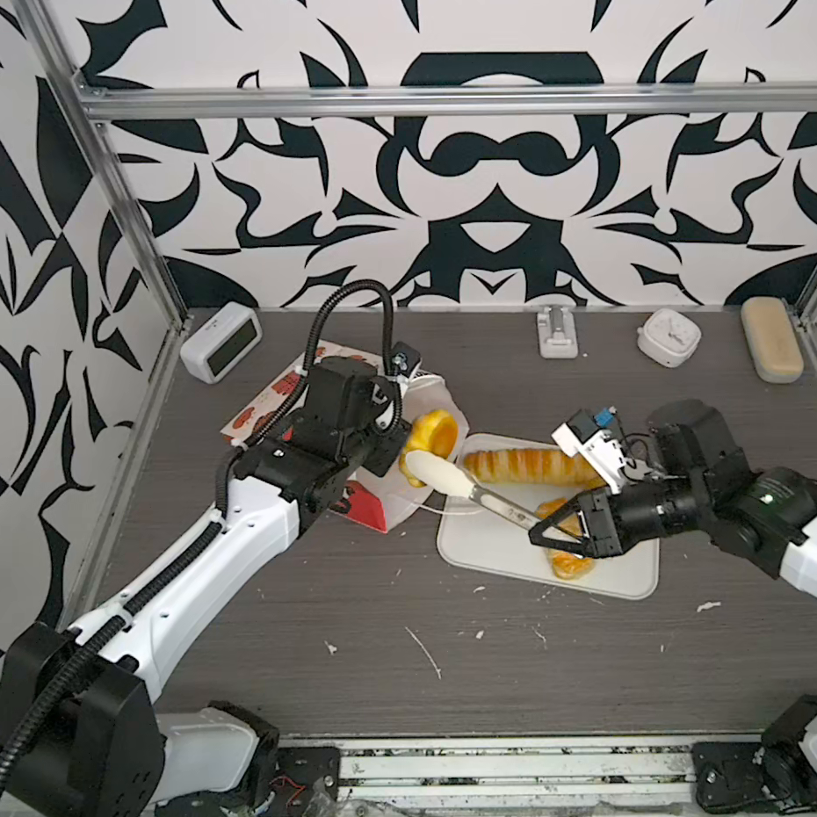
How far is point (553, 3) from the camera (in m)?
0.86
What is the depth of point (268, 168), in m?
1.05
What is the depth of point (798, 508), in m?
0.54
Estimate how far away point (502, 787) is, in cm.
75.7
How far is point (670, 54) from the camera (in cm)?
91.4
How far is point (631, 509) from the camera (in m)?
0.64
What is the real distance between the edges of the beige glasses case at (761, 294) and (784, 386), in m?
0.18
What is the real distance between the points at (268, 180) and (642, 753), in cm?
96.6
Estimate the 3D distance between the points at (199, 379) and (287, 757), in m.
0.61
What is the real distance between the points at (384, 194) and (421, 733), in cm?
78.9
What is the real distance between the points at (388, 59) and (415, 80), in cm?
4.5
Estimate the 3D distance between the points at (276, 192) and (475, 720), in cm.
83.5
